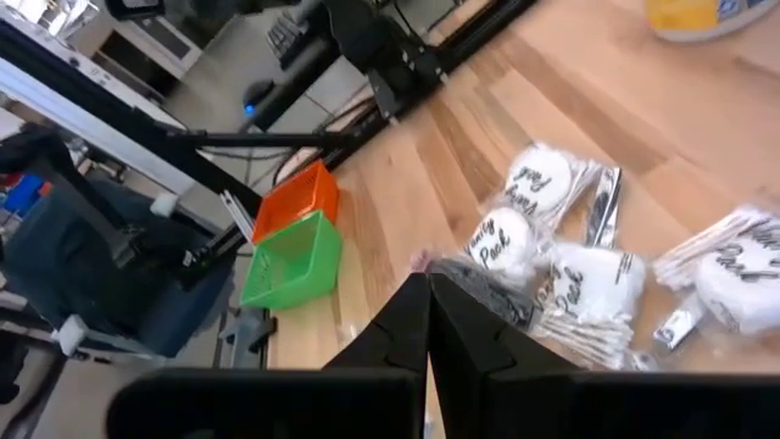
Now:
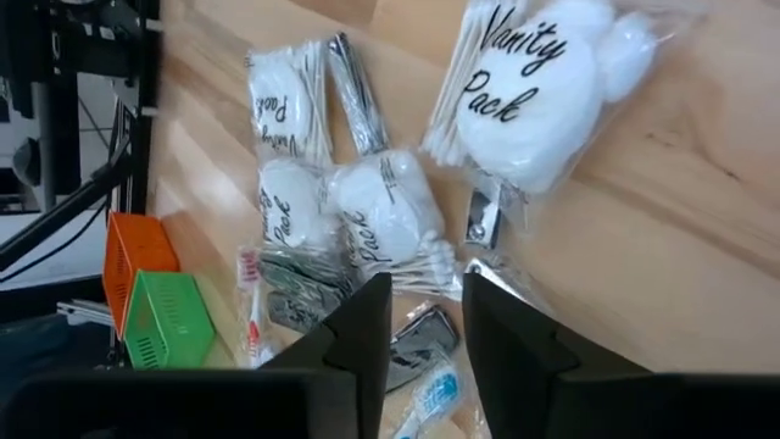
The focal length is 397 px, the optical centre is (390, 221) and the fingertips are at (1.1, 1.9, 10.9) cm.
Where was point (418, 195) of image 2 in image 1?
[636, 289]
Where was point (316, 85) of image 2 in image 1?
[578, 186]
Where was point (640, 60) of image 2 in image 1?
out of view
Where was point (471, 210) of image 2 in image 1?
[669, 319]
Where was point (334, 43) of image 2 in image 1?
[611, 171]
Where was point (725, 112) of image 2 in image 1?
out of view
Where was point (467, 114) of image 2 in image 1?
[712, 263]
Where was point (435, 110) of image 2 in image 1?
[673, 250]
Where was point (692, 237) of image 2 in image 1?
out of view
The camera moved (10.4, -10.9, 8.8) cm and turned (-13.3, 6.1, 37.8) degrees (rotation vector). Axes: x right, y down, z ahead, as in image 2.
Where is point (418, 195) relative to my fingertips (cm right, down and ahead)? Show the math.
Match in image 1: (636, 289)
Lens distortion: small
With the camera's turn undone = (636, 289) rotated by (13.3, -6.1, -37.8) degrees = (552, 54)
Shift in y = 54 - 195 = -141 px
Pixels from centre = 54 - 221 = -167 px
Depth = (focal length × move down - pixels from centre × move ahead) / shift = (397 × (-10.9) - (-167) × 8.8) / (-141) = (-4327.3 - (-1469.6)) / (-141) = -2857.7 / (-141) = 20.3 cm
Right of the camera = (x - centre x) × depth / focal length = (418 - 390) × 20.3 / 397 = 1.4 cm
Down from the camera = (y - centre y) × depth / focal length = (195 - 221) × 20.3 / 397 = -1.3 cm
Offset = (right, down, depth) - fingertips = (1.4, -1.3, 20.3) - (1.1, 1.9, 10.9) = (0.3, -3.2, 9.4) cm
Between the fingers? no
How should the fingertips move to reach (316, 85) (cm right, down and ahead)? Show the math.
Match in image 1: (578, 186)
Lens distortion: small
With the camera's turn undone = (578, 186) rotated by (13.3, -6.1, -37.8) degrees = (452, -3)
Shift in x = 452 - 316 = 136 px
Pixels from centre = 452 - 390 = 62 px
Depth = (focal length × move right - pixels from centre × move ahead) / shift = (397 × 10.4 - 62 × 8.8) / 136 = (4128.8 - 545.6) / 136 = 3583.2 / 136 = 26.3 cm
Right of the camera = (x - centre x) × depth / focal length = (316 - 390) × 26.3 / 397 = -4.9 cm
Down from the camera = (y - centre y) × depth / focal length = (85 - 221) × 26.3 / 397 = -9.0 cm
Offset = (right, down, depth) - fingertips = (-4.9, -9.0, 26.3) - (1.1, 1.9, 10.9) = (-6.0, -10.9, 15.4) cm
Between the fingers? no
